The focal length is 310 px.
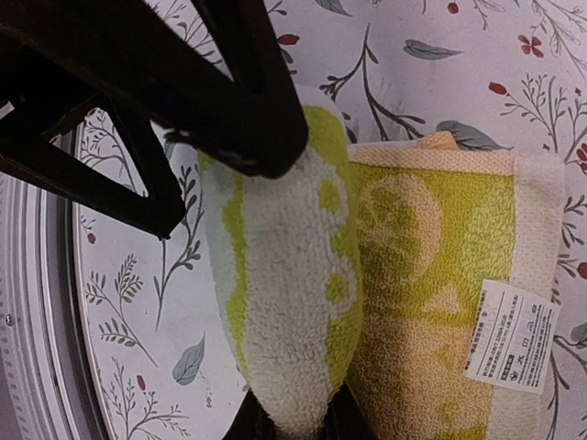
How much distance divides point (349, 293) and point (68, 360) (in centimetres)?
20.8

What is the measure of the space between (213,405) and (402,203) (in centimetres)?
11.7

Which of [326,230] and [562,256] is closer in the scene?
[326,230]

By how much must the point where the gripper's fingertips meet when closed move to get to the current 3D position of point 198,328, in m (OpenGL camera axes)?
(-0.044, 0.003, -0.035)

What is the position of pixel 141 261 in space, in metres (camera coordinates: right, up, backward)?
(-0.077, -0.022, -0.143)

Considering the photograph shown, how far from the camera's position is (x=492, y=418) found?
73mm

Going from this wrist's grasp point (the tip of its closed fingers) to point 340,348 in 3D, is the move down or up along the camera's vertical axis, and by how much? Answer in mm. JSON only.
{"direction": "up", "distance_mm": 22}

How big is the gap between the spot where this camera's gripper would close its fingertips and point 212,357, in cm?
4.9

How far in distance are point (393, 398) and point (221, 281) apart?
0.221 feet

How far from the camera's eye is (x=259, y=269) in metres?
0.068

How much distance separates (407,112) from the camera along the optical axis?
11.5cm

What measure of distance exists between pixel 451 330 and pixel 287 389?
5.5 centimetres

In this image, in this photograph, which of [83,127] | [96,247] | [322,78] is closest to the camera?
[322,78]

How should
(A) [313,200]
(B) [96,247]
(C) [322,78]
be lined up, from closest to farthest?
(A) [313,200] < (C) [322,78] < (B) [96,247]

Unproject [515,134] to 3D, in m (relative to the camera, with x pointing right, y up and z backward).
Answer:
(0.088, 0.033, -0.101)

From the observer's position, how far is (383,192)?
0.326ft

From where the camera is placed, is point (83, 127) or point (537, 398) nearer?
point (537, 398)

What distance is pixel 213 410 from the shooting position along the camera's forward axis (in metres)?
0.120

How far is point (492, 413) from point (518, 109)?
0.378ft

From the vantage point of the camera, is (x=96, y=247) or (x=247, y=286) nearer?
(x=247, y=286)

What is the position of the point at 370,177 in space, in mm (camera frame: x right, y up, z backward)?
(25, 14, -102)

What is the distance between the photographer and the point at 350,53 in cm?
12.7

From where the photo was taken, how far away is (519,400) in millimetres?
70

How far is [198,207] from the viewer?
13.7 cm

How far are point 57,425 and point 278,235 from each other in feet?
0.824

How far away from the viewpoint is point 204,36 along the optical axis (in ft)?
0.514

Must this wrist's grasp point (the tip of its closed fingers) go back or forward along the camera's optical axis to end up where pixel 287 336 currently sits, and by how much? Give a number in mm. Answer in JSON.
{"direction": "back", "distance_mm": 29}
